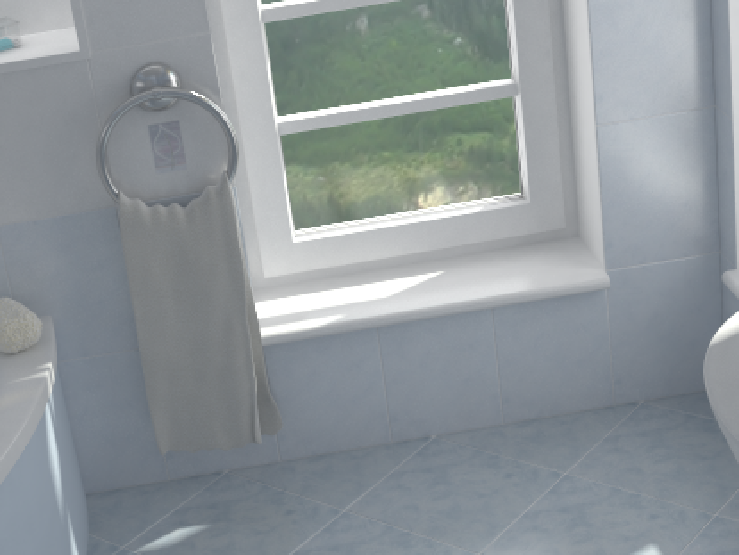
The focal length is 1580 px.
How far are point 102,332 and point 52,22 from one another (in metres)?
0.67

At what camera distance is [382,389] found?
352 centimetres

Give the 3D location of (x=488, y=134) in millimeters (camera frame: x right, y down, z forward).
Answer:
(261, -317, 3537)

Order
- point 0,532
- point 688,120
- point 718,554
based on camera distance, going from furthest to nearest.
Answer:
point 688,120
point 718,554
point 0,532

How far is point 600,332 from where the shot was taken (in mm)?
3540

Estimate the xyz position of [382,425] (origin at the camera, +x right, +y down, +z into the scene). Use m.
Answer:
(0.03, 0.33, 3.55)

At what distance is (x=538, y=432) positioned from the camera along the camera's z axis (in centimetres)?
355

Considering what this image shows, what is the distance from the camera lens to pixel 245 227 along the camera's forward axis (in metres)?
3.54

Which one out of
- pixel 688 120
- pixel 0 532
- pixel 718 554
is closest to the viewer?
pixel 0 532

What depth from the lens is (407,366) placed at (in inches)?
138

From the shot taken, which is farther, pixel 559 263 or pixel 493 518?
pixel 559 263

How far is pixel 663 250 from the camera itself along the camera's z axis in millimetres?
3484

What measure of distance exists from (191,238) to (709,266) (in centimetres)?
114

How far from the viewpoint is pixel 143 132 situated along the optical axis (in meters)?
3.20

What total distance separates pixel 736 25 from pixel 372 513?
1229 millimetres

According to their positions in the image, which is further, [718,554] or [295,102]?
[295,102]

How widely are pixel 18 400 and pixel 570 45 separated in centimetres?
139

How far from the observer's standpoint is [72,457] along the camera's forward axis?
3.29 meters

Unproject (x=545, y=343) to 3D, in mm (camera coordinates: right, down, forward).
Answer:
(383, 144, 3531)

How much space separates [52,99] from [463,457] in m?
1.18

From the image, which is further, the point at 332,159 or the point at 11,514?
the point at 332,159

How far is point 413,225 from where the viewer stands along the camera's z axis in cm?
358

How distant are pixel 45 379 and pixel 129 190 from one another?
446 millimetres
